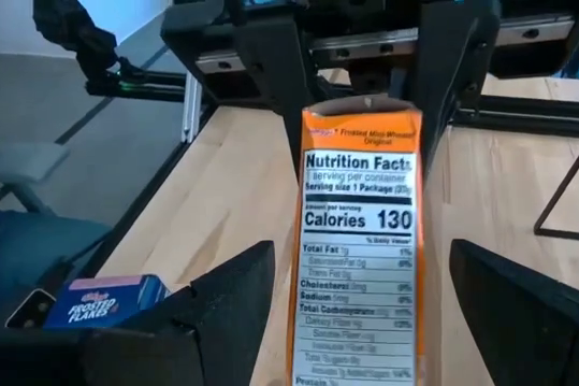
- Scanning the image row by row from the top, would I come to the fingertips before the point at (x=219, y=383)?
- yes
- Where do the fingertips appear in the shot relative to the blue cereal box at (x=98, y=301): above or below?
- above
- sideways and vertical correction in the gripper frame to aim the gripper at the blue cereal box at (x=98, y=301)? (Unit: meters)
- left: 0.186m / down: 0.110m
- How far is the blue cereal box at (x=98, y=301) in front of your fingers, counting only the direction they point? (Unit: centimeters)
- 11.6cm
